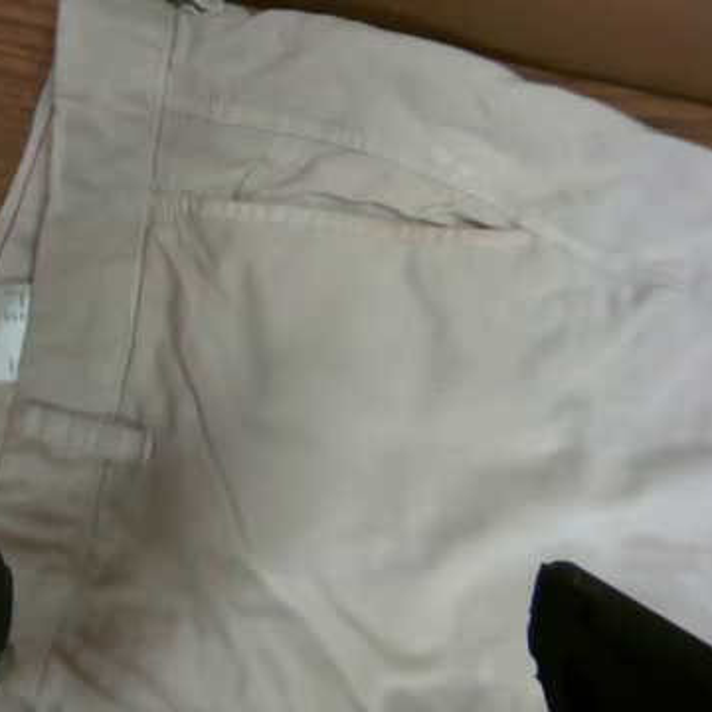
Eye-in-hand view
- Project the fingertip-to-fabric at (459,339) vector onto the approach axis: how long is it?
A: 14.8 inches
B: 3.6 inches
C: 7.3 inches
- C
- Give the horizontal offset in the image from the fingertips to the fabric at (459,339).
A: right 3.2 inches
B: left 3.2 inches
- A
